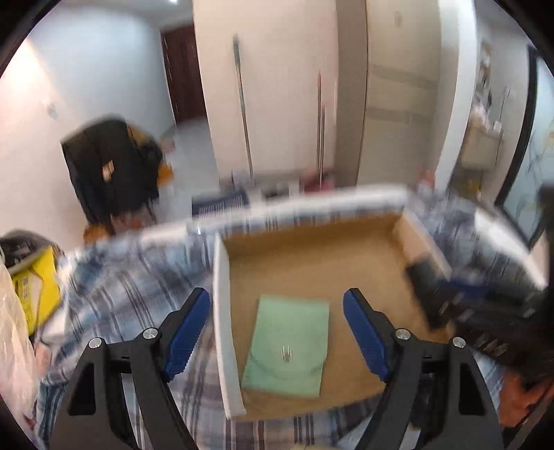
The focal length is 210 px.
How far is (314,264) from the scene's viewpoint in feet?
0.802

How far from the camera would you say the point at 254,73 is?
1113 mm

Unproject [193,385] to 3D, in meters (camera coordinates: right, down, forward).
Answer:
(-0.079, 0.144, 0.153)

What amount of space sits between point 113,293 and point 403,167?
5.017ft

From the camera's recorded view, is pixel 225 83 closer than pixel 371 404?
No

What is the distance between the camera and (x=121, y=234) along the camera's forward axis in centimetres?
138.2

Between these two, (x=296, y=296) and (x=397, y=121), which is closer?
(x=296, y=296)

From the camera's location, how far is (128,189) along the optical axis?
3.362ft

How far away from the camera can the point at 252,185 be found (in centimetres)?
167.6

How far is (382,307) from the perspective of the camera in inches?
7.92

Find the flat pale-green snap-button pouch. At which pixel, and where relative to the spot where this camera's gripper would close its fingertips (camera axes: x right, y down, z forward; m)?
[289, 350], offset (0.012, 0.071, 0.042)

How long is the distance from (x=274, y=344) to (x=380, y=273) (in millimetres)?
148

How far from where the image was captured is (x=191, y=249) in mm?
262

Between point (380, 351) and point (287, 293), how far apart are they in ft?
0.524

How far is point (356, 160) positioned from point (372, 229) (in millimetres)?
1119

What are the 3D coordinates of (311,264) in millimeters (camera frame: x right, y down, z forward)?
(40, 36, 245)

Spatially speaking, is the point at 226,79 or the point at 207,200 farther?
the point at 207,200

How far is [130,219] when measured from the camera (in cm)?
148.5
